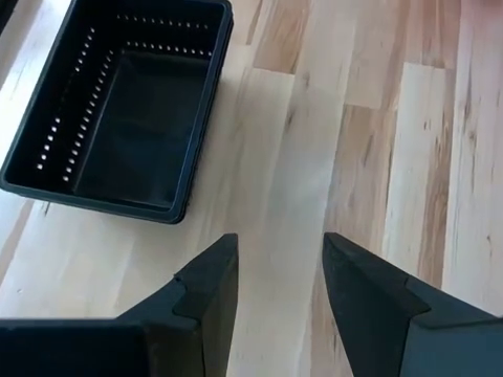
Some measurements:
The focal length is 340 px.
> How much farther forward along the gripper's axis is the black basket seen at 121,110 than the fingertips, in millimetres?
188 mm
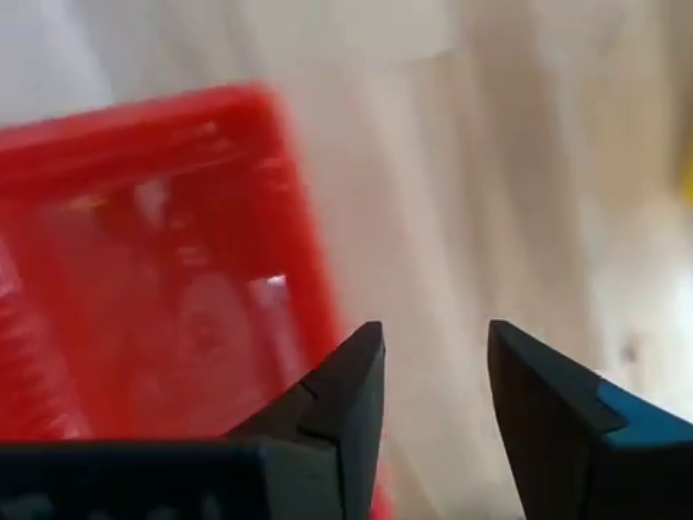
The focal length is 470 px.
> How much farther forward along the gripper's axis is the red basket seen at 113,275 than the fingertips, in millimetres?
69 mm
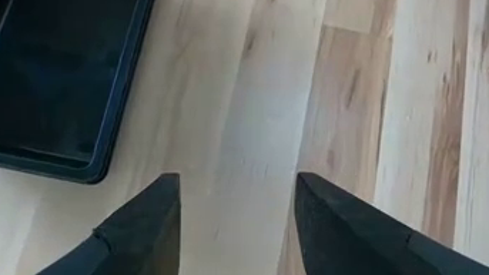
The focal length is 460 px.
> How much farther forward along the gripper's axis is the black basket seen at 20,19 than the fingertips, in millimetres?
193 mm
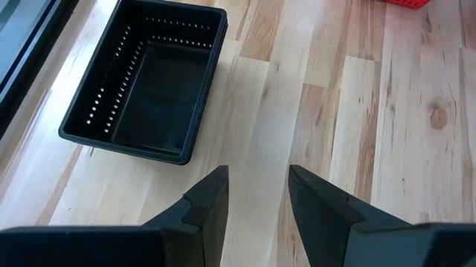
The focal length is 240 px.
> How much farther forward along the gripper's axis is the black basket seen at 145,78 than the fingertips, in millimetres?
192 mm
